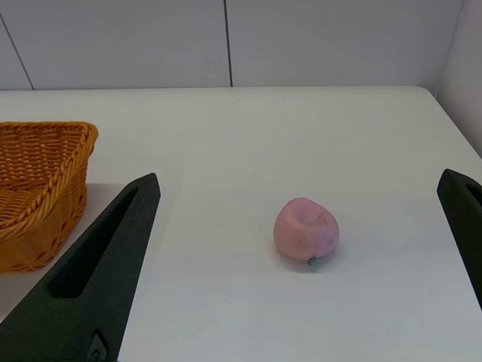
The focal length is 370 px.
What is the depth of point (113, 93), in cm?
69.7
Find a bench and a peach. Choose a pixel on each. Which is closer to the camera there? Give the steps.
Bench: at (264, 123), depth ~ 57.7 cm
Peach: at (306, 230), depth ~ 31.4 cm
Comparison: 31.4 < 57.7
Closer to the camera: peach
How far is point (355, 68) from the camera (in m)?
0.671
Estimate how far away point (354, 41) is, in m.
0.642
